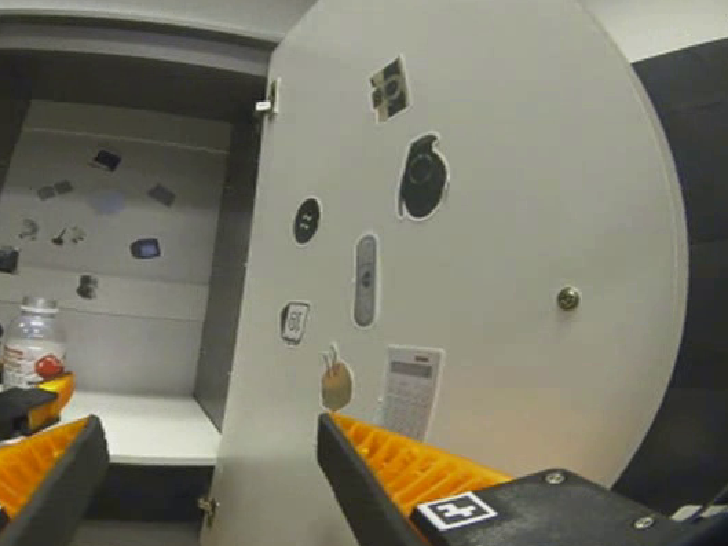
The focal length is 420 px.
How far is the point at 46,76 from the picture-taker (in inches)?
15.80

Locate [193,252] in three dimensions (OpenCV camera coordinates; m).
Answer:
(-0.289, -0.041, 0.670)

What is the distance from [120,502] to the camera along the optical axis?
473 mm

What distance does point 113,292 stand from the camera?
0.590m

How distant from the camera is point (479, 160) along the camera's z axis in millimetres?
190

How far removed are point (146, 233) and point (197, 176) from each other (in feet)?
0.490

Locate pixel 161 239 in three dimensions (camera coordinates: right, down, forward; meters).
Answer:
(-0.336, -0.065, 0.641)

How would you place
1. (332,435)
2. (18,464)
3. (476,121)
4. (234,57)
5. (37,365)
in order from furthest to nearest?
(234,57) → (37,365) → (476,121) → (332,435) → (18,464)

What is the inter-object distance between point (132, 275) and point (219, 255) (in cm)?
15.2

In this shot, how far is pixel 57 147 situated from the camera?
1.770 feet

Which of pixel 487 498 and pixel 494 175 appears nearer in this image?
pixel 487 498

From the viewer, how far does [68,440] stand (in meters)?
0.100

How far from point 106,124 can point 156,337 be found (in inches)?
17.61

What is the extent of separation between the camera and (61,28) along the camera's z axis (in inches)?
12.59

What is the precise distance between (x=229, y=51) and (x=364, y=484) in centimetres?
53.7

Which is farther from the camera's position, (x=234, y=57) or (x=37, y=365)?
(x=234, y=57)

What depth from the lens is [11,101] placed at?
41.4cm

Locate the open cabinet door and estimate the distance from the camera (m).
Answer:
(483,273), 0.184 m
